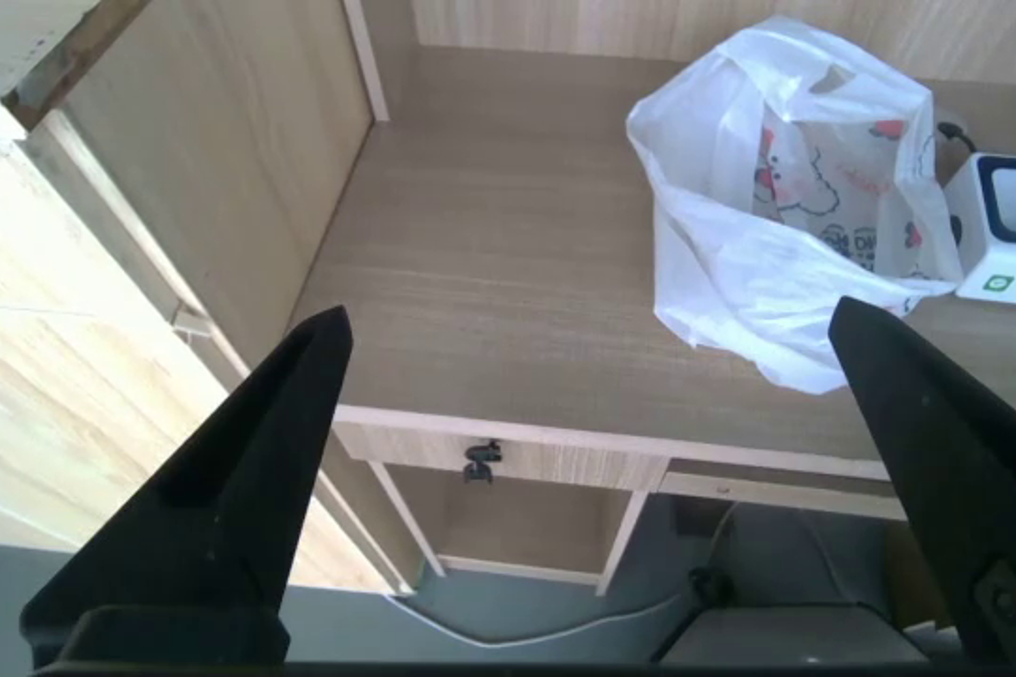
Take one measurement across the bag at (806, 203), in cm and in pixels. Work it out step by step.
Actual size ≈ 23.5 cm
Edges: (654, 229), (935, 182)
Size in pixels = √((935 - 654)² + (229 - 182)²) = 285 px
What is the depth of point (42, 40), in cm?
26.3
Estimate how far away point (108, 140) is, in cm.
29.0
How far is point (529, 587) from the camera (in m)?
1.038
